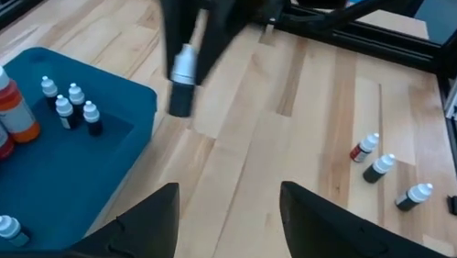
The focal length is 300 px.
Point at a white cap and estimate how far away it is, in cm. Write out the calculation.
Location: (186, 60)
Endpoints: (182, 82), (185, 44)
Apparent size = sqrt((185 - 182)^2 + (82 - 44)^2) = 38 px
Physical size: about 2.6 cm
Depth = focal length * physical size / apparent size = 300 * 2.6 / 38 = 20.5 cm
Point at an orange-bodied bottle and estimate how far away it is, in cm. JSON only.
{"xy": [0, 93], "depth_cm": 30.0}
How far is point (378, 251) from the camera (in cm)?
5.8
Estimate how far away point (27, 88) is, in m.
0.38
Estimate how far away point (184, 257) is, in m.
0.30
